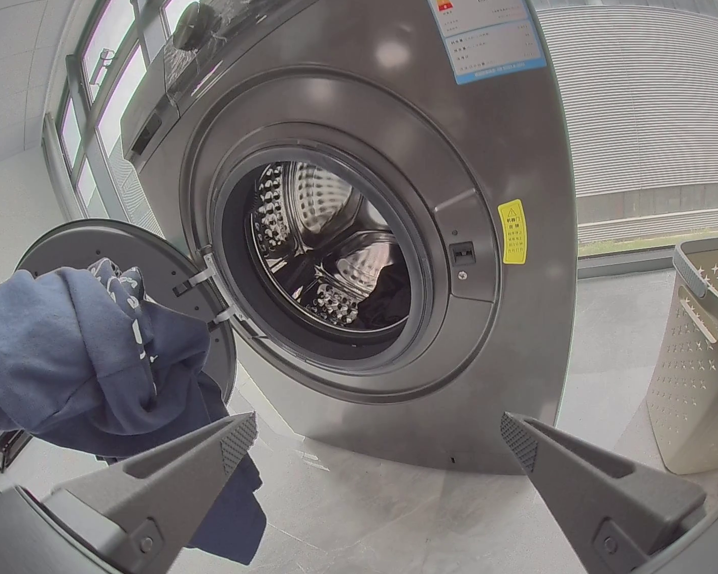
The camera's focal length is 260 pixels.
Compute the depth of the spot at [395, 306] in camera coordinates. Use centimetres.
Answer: 43.8
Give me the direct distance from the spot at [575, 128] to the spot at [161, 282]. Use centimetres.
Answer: 112.3
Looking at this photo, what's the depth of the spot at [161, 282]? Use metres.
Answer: 0.355
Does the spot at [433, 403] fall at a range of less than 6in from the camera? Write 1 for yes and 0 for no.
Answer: 0
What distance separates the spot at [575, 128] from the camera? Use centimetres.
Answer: 58.9
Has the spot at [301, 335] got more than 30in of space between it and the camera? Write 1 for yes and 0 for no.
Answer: 0
